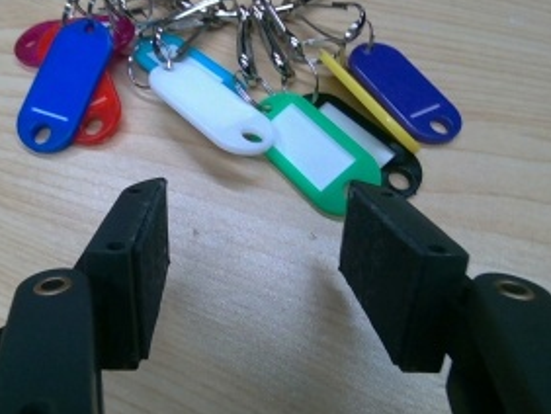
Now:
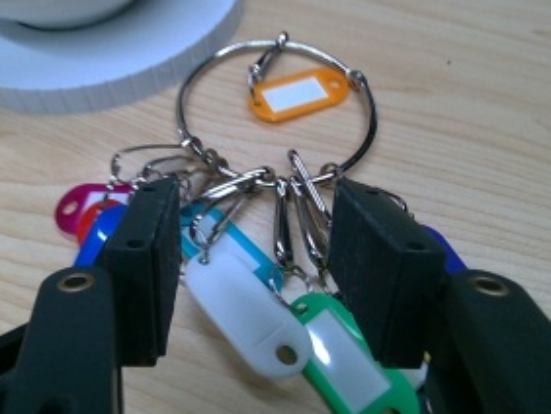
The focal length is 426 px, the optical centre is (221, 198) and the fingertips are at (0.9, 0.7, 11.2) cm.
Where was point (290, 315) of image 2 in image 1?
[255, 110]
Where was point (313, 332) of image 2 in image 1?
[278, 126]
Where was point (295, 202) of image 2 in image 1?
[257, 27]
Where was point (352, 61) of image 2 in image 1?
out of view
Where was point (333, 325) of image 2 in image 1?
[297, 119]
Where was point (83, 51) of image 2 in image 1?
out of view
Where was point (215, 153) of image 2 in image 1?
out of view
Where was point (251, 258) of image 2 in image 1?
[217, 76]
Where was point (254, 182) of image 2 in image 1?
[216, 14]
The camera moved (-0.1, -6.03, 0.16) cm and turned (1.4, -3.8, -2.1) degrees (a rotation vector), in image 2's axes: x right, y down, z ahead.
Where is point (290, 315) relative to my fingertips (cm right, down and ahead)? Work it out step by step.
Match in image 1: (255, 110)
Lens distortion: small
With the camera's turn undone = (255, 110) rotated by (-1.4, 3.8, 2.1) degrees = (286, 122)
Shift in y = 122 - 315 = -193 px
Pixels from centre = 122 - 198 = -76 px
Depth = (focal length * move down - pixels from centre * move ahead) / shift = (426 * (-6.03) - (-76) * 0.16) / (-193) = (-2568.78 - (-12.16)) / (-193) = -2556.62 / (-193) = 13.2 cm
Right of the camera = (x - centre x) * depth / focal length = (290 - 221) * 13.2 / 426 = 2.1 cm
Down from the camera = (y - centre y) * depth / focal length = (315 - 198) * 13.2 / 426 = 3.6 cm
Offset = (right, down, depth) - fingertips = (2.1, 3.6, 13.2) - (0.9, 0.7, 11.2) = (1.2, 2.9, 2.0) cm
Would the fingertips close on that exact spot? no
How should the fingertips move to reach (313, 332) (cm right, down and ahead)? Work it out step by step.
Match in image 1: (278, 126)
Lens distortion: small
With the camera's turn undone = (278, 126) rotated by (-1.4, 3.8, 2.1) degrees = (309, 139)
Shift in y = 139 - 332 = -193 px
Pixels from centre = 139 - 198 = -59 px
Depth = (focal length * move down - pixels from centre * move ahead) / shift = (426 * (-6.03) - (-59) * 0.16) / (-193) = (-2568.78 - (-9.44)) / (-193) = -2559.34 / (-193) = 13.3 cm
Right of the camera = (x - centre x) * depth / focal length = (313 - 221) * 13.3 / 426 = 2.9 cm
Down from the camera = (y - centre y) * depth / focal length = (332 - 198) * 13.3 / 426 = 4.2 cm
Offset = (right, down, depth) - fingertips = (2.9, 4.2, 13.3) - (0.9, 0.7, 11.2) = (2.0, 3.5, 2.1) cm
Would the fingertips close on that exact spot? no
